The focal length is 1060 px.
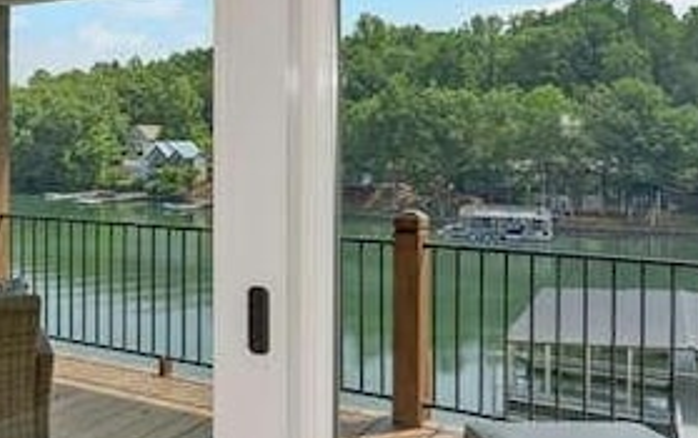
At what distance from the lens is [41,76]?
2.07 m

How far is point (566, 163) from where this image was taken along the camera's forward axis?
5.29 ft

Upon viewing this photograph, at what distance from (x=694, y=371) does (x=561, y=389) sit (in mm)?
203

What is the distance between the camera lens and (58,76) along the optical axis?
204 centimetres

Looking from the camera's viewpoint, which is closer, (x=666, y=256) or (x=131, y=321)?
(x=666, y=256)

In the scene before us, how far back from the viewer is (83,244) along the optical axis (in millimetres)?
2067

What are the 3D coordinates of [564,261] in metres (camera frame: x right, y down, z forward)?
(0.32, 0.06, 1.65)

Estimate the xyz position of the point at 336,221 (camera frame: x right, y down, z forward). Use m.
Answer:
(-0.02, 0.00, 1.66)

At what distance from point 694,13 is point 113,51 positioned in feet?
3.28

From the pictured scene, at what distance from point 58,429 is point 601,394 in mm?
1102

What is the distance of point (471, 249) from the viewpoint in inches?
66.4

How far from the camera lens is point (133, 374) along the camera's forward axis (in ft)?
6.52

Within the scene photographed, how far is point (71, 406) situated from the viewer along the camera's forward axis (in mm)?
2138

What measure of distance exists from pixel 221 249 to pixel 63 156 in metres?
0.54

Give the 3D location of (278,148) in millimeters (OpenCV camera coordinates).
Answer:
(-108, -106, 1621)

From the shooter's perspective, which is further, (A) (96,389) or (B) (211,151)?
(A) (96,389)

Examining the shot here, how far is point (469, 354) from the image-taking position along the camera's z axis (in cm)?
173

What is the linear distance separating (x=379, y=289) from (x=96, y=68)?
0.73 metres

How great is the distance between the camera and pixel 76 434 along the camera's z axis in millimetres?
2130

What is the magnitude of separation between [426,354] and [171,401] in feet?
1.61
